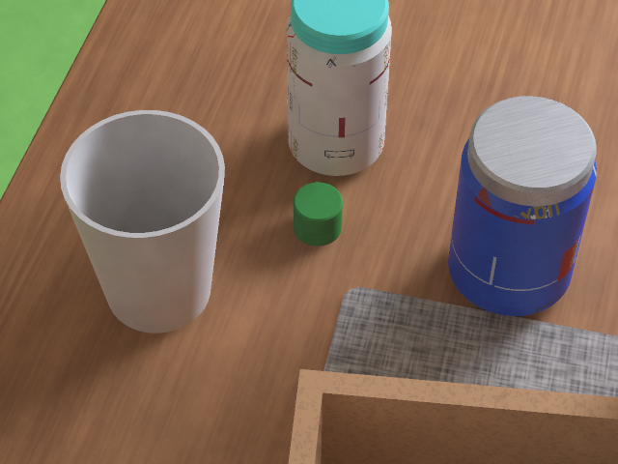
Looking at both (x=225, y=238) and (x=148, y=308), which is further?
(x=225, y=238)

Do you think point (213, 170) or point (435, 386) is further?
point (213, 170)

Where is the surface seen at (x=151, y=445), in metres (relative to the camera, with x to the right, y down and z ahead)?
(-0.086, 0.115, 0.818)

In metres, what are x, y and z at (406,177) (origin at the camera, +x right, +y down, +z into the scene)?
(0.060, -0.034, 0.929)

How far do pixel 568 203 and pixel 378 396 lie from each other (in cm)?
16.6

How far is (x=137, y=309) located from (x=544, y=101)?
250mm

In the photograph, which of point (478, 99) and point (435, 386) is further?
point (478, 99)

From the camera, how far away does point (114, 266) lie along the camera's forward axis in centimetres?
79.9

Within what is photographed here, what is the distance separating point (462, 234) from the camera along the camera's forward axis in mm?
832

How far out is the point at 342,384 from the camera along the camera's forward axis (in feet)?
2.294

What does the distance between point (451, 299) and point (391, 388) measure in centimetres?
18.6

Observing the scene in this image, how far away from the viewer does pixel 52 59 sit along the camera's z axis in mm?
2010

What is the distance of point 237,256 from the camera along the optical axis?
2.930 ft

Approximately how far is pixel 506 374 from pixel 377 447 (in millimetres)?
137

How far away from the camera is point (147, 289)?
81.5 cm

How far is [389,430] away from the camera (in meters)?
0.718

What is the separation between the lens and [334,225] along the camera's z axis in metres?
0.887
